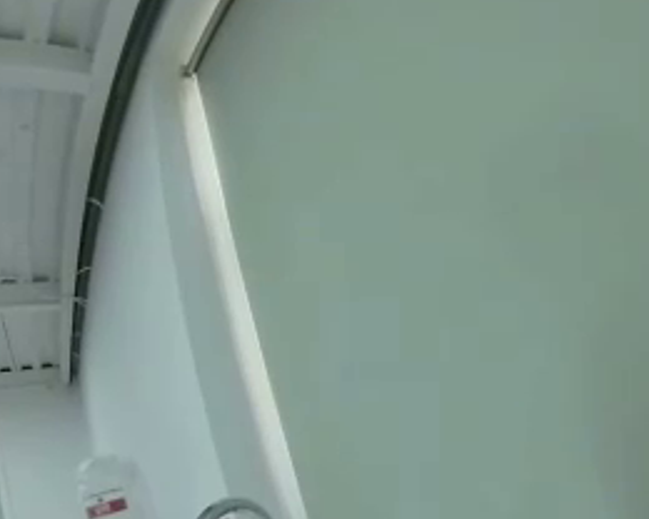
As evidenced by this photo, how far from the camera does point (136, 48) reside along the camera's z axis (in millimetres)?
1498

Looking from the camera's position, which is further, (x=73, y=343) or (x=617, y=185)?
(x=73, y=343)

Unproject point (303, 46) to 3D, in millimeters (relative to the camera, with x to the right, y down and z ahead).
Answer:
(-53, -494, 861)

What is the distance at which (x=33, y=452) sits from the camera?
10.354 ft

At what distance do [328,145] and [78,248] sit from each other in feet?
6.85

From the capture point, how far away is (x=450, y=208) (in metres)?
0.53

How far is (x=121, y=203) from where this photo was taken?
153.2 cm

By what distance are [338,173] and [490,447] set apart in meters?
0.54

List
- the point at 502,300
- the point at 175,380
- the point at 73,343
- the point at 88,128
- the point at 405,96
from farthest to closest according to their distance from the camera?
the point at 73,343 → the point at 88,128 → the point at 175,380 → the point at 405,96 → the point at 502,300

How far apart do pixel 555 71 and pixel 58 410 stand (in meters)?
4.84

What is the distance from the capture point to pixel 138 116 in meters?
1.41

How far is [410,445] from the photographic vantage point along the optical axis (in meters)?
0.53

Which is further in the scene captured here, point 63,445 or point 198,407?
point 63,445

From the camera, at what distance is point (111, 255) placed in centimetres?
167.9

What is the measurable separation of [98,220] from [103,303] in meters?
0.51

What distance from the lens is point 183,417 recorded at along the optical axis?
87.4cm

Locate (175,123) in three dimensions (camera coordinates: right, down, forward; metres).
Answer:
(-0.482, -0.456, 1.230)

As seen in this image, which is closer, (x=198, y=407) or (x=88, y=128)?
(x=198, y=407)

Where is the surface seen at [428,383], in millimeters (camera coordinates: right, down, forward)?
(153, 179, 519)

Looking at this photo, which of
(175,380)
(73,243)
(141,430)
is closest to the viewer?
(175,380)

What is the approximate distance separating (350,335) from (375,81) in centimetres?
45.4

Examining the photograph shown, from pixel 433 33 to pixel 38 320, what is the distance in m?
3.61

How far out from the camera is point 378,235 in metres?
0.63
